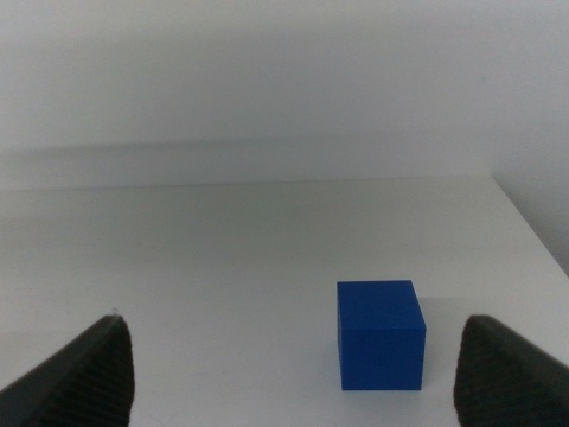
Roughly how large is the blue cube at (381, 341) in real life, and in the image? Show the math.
True size ≈ 6.9 cm
Edge pixels: (381, 281), (381, 389)
Apparent size = 389 - 281 = 108 px
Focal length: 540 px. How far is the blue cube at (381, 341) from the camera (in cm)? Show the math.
Distance from the camera = focal length · true size / apparent size = 540 · 6.9 / 108 = 34.5 cm
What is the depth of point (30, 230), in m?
0.562
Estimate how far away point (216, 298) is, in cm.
44.6
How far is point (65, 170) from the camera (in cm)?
66.5
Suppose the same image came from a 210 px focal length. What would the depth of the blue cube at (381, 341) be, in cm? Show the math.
Distance from the camera = focal length · true size / apparent size = 210 · 6.9 / 108 = 13.4 cm
